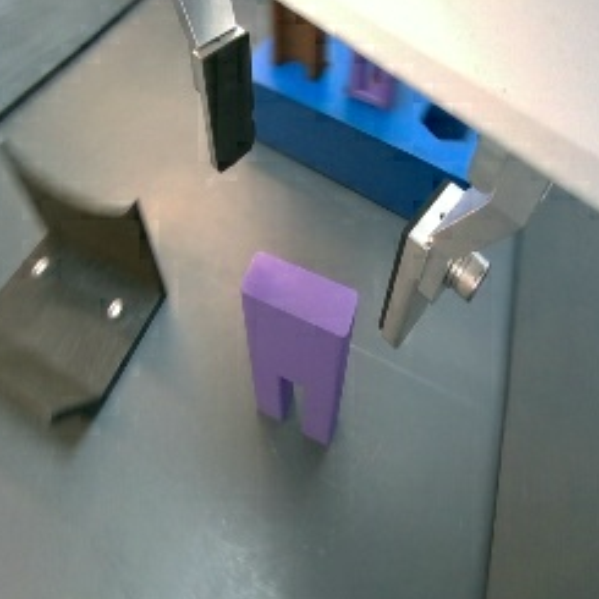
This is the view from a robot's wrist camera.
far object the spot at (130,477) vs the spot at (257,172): the spot at (257,172)
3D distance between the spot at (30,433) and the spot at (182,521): 11.6 cm
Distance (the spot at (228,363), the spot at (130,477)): 8.3 cm
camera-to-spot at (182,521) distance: 22.5 cm
